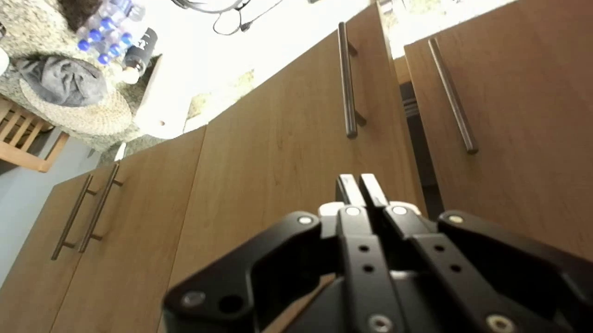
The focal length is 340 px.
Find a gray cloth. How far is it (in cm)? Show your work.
Position in the image: (66, 81)
Edges: (23, 77), (106, 85)
Size in the image = sqrt((106 - 23)^2 + (85 - 77)^2) = 83 px
Actual size ≈ 27.6 cm
Depth = focal length * actual size / size in the image = 340 * 27.6 / 83 = 113.1 cm
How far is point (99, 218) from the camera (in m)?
0.710
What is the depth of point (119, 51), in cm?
105.7
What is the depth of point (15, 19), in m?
1.037
